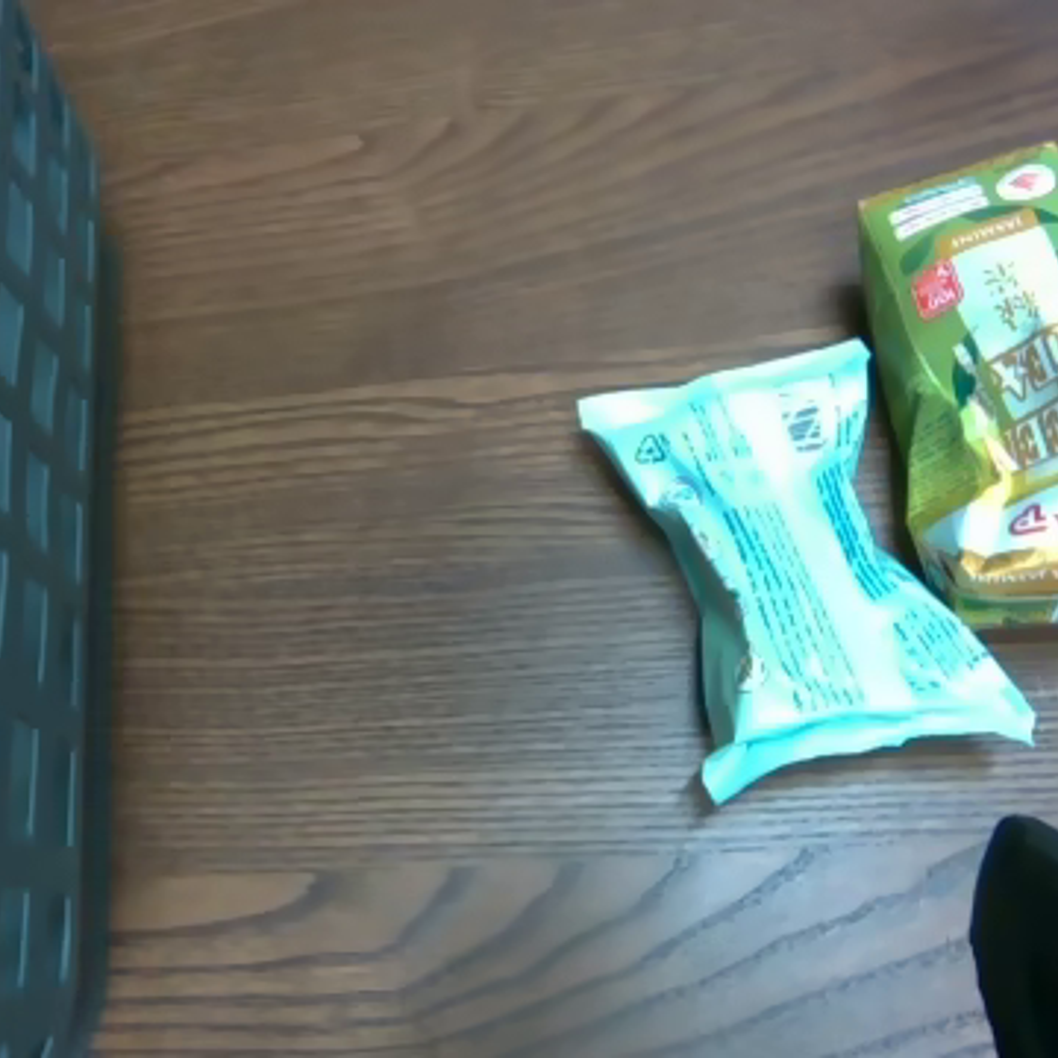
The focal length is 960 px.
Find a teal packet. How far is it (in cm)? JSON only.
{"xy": [847, 671], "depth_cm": 23.8}
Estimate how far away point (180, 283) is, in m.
0.37
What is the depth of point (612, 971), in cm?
25.2
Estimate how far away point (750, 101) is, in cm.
36.6
